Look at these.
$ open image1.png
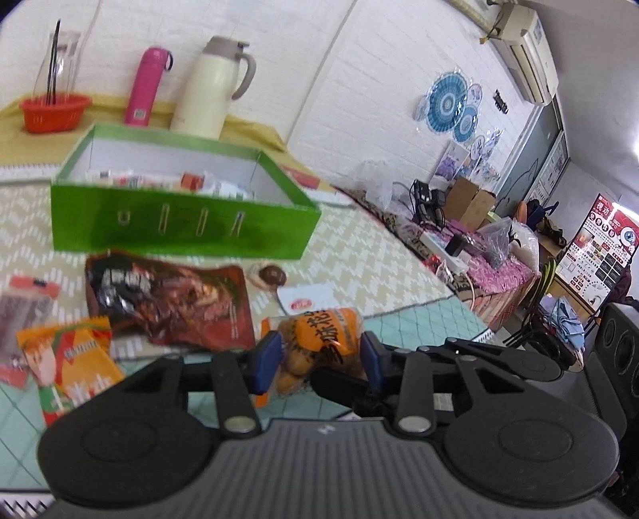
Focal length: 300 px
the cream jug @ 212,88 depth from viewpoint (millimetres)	546
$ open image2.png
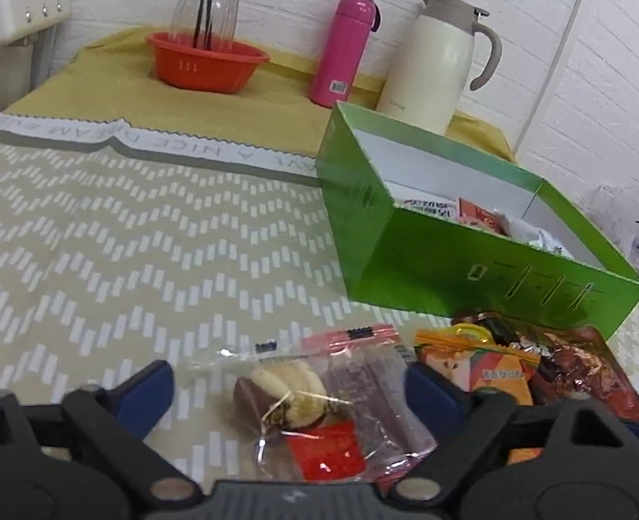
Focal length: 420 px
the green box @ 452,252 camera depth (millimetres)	240
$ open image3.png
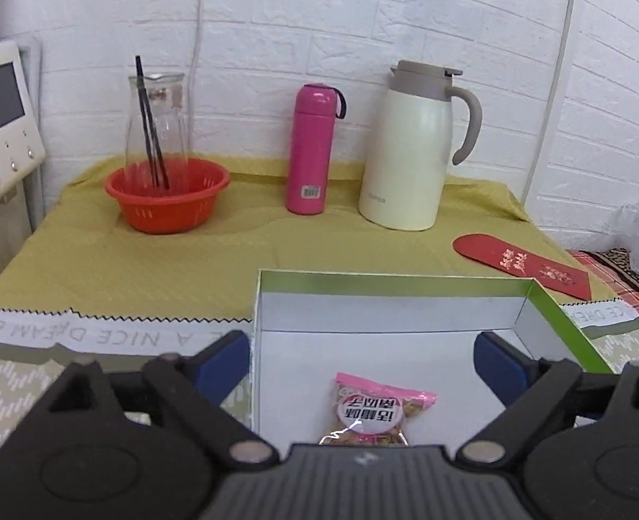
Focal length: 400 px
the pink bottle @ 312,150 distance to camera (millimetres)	580
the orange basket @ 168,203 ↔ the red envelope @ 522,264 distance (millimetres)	508
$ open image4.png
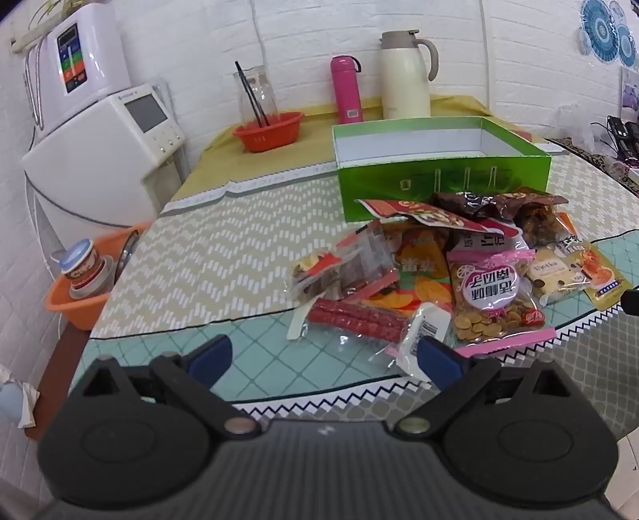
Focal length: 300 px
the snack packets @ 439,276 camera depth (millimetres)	240
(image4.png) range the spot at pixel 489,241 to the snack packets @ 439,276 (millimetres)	62
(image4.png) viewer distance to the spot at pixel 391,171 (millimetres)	307
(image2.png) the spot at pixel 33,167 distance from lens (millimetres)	262
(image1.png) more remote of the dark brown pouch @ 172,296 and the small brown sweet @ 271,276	small brown sweet
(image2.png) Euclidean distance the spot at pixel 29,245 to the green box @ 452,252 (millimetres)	250
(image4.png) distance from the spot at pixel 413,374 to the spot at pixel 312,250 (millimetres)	177
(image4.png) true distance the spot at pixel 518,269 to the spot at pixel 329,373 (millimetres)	168
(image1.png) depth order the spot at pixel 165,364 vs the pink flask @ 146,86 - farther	pink flask @ 146,86
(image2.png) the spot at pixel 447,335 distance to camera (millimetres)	220
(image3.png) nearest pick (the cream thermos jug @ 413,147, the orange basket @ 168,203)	orange basket
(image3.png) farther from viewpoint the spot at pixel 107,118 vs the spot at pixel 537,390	spot at pixel 107,118
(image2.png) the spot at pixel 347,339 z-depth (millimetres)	220
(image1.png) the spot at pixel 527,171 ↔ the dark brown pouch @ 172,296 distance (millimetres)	2931
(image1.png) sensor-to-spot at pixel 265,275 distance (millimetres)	293
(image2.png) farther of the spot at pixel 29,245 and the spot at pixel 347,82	spot at pixel 347,82
